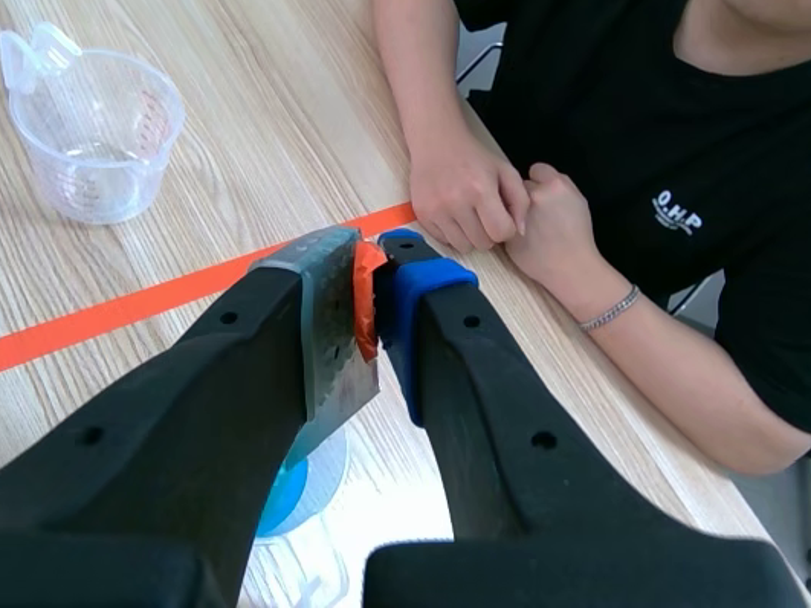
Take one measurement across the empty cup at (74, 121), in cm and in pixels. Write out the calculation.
Physical size ~ 10.7 cm
Endpoints: (44, 201), (103, 49)
Size in pixels = sqrt((103 - 44)**2 + (201 - 49)**2) = 163 px
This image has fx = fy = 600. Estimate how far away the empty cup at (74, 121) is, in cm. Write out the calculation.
Depth = focal length * physical size / size in pixels = 600 * 10.7 / 163 = 39.4 cm
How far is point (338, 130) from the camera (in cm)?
55.5
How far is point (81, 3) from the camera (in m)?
0.492
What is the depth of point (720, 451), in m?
0.553
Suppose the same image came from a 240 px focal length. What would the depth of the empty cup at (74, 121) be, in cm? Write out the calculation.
Depth = focal length * physical size / size in pixels = 240 * 10.7 / 163 = 15.8 cm
